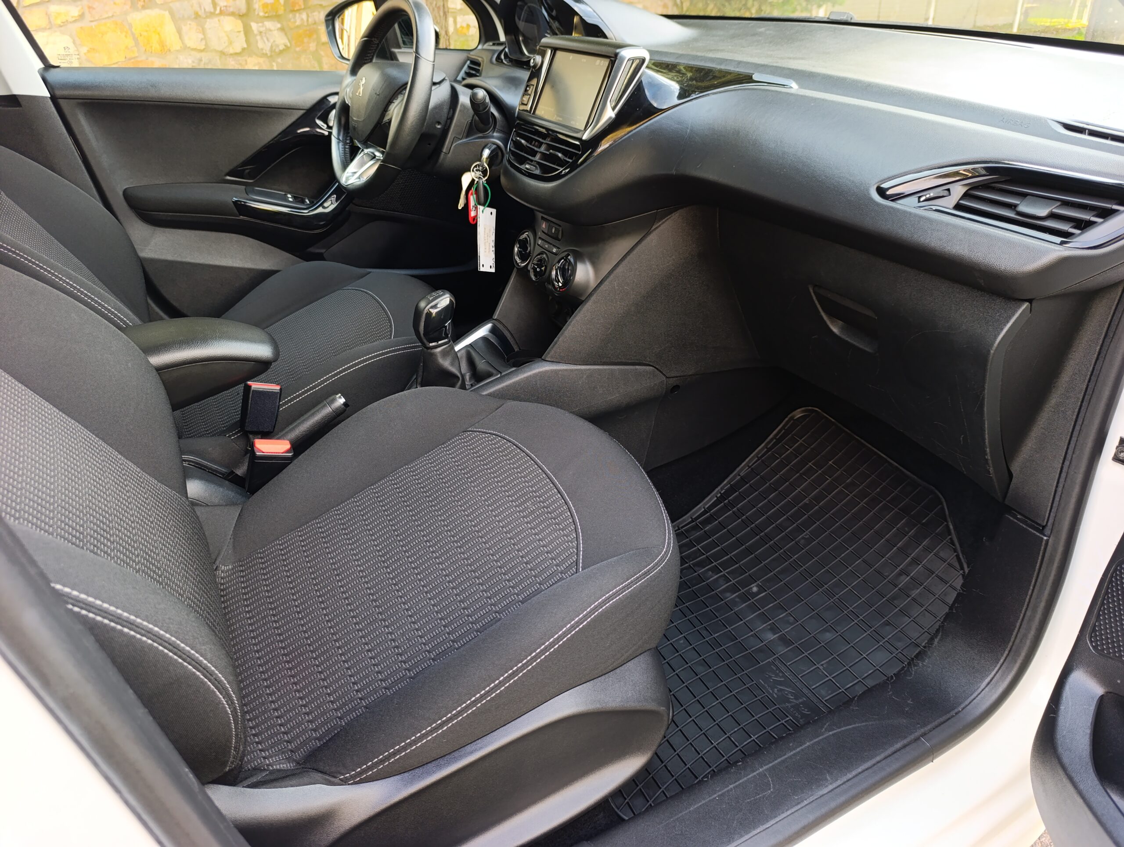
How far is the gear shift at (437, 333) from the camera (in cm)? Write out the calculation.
Edge pixels: (433, 291), (442, 386)
Physical size ~ 14.3 cm
Size in pixels = sqrt((442 - 433)**2 + (386 - 291)**2) = 95 px
Focal length ~ 750 px
Depth = focal length * physical size / size in pixels = 750 * 14.3 / 95 = 112.9 cm
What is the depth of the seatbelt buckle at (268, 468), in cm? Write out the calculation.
Edge pixels: (254, 438), (254, 493)
Physical size ~ 6.9 cm
Size in pixels = 493 - 438 = 55 px
Depth = focal length * physical size / size in pixels = 750 * 6.9 / 55 = 94.1 cm
